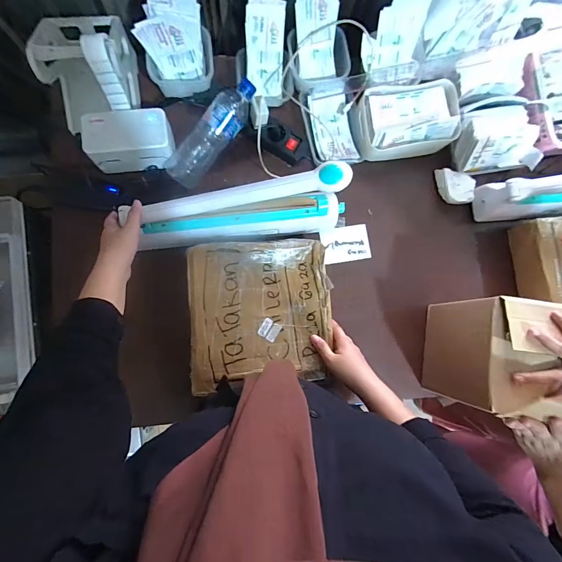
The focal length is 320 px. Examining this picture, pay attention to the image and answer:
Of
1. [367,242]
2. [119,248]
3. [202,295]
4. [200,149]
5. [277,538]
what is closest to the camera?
[277,538]

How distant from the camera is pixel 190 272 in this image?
56.2 centimetres

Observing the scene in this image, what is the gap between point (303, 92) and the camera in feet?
2.225

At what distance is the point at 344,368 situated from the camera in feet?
1.710

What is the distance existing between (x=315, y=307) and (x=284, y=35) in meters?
0.552

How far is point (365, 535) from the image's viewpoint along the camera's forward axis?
0.207 metres

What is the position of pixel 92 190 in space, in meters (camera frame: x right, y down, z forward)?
(-0.354, -0.171, 0.607)

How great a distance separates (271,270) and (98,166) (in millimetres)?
385

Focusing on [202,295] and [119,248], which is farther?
[202,295]

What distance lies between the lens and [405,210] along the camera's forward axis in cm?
72.4

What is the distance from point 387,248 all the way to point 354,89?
1.120 feet

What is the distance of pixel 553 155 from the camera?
2.243 ft

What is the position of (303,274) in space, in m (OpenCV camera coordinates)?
(0.043, -0.012, 0.604)

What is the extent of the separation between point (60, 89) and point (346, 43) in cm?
56.9

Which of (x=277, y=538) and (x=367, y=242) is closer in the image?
(x=277, y=538)

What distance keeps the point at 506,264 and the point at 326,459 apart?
70.6 centimetres

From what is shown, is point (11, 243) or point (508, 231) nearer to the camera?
point (11, 243)

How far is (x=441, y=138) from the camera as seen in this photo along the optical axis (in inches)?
26.67

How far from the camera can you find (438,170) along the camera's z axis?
71.7cm

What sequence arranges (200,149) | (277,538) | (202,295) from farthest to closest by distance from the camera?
(200,149) → (202,295) → (277,538)

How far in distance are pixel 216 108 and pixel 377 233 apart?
0.415 m

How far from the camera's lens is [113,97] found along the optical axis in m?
0.580

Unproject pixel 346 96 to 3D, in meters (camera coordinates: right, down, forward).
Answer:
(0.139, -0.390, 0.684)
